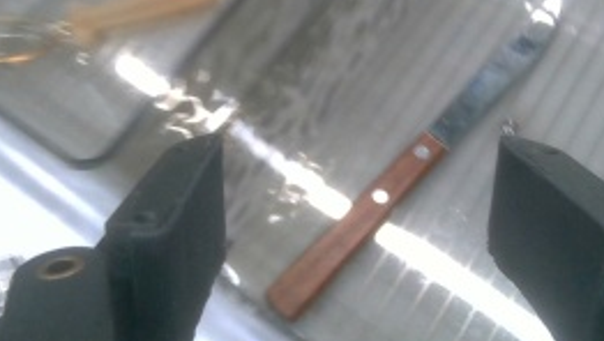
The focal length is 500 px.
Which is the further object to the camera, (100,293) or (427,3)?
(427,3)

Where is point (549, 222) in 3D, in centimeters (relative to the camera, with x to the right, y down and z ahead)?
(4.0, 0.8, 8.1)

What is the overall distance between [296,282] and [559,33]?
0.18 m

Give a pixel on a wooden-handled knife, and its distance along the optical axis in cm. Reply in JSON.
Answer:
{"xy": [425, 155], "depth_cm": 21.9}

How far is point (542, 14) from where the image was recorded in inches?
9.92

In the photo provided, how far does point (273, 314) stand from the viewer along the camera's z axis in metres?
0.21

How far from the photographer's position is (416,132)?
9.20 inches

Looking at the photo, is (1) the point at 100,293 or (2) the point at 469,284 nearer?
(1) the point at 100,293

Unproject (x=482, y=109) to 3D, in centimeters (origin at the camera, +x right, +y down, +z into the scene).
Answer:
(8.6, -2.9, 23.4)

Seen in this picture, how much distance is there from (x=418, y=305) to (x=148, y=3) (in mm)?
195

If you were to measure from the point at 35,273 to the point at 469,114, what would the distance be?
20.4 centimetres

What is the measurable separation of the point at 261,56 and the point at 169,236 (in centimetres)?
15.4

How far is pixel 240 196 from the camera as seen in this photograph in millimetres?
227

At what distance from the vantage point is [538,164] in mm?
85

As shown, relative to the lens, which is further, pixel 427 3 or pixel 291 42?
pixel 427 3

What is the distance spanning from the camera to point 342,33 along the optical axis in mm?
224

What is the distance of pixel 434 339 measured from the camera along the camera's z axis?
20.1 centimetres

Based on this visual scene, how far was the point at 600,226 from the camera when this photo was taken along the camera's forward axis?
69 millimetres
